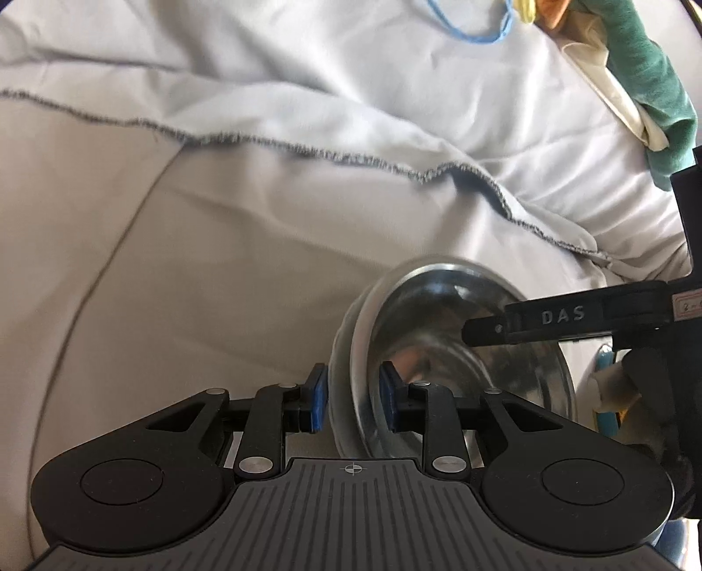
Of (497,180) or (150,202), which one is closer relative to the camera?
(150,202)

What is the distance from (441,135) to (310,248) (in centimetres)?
31.0

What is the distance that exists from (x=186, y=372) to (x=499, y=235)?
0.376 m

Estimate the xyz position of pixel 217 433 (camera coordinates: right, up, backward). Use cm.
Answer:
(-3.6, -3.9, -7.8)

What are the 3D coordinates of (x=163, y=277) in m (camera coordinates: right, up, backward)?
(-0.128, 0.009, -0.200)

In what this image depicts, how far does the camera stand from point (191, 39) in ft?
0.950

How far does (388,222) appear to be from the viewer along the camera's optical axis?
0.305 m

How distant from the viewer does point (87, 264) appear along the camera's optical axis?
0.584 ft

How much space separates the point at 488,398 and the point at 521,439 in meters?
0.025

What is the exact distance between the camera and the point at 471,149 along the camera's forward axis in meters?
0.446

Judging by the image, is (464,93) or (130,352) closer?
(130,352)

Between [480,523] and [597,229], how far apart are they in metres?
0.723

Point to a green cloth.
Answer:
(650, 79)

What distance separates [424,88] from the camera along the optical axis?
1.234 feet

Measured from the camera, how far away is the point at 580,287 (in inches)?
16.61

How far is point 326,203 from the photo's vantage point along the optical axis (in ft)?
0.948

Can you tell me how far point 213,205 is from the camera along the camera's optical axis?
9.66 inches

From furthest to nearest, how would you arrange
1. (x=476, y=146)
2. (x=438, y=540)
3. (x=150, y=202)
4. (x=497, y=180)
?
(x=497, y=180) > (x=476, y=146) > (x=150, y=202) > (x=438, y=540)

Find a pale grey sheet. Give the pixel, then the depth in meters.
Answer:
(220,264), 0.219 meters
